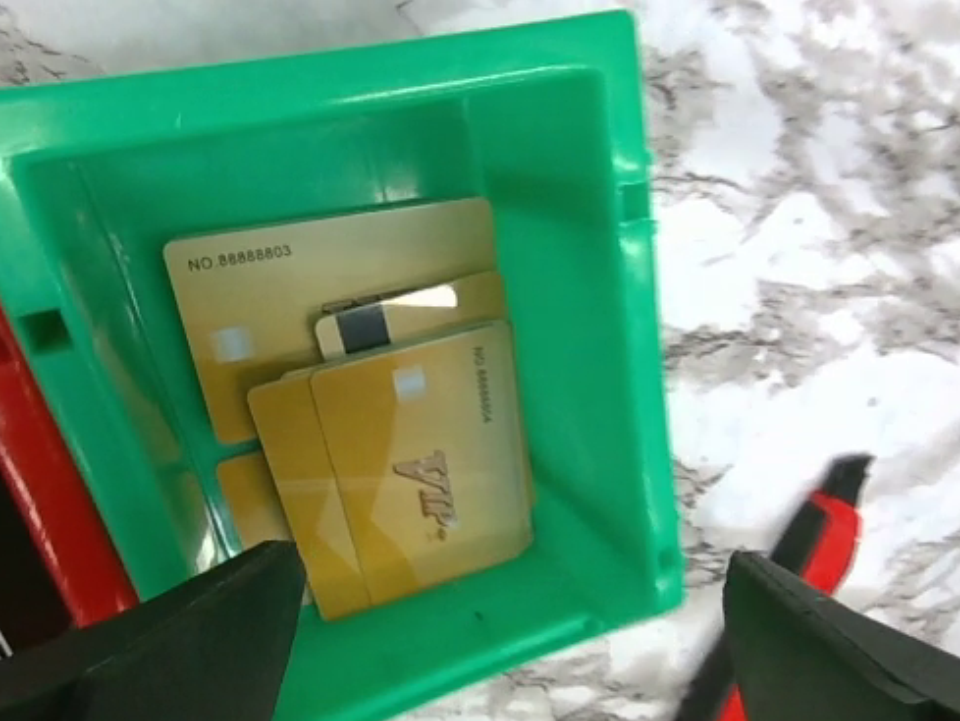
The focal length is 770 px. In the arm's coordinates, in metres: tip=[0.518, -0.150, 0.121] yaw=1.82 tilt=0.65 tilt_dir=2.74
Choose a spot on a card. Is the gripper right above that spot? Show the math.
Card: at (254, 287)
Going straight down, the gripper lands at: (389, 438)
Gap right in the picture ~ -0.032 m
Gap up in the picture ~ 0.045 m
Picture right, in the arm's axes = (cos(yaw), sin(yaw)) = (cos(1.82), sin(1.82)) = (-0.247, 0.969)
Picture up, in the arm's axes = (-sin(yaw), cos(yaw)) = (-0.969, -0.247)
Move = gap right * picture right + gap up * picture up = -0.032 * (-0.247, 0.969) + 0.045 * (-0.969, -0.247) = (-0.036, -0.042) m
Target = tip + move = (0.518, -0.150) + (-0.036, -0.042) = (0.482, -0.192) m
Distance to move = sqrt((-0.036)**2 + (-0.042)**2) = 0.055 m
Lined up (within 0.02 m)? 0.055 >= 0.02, so no
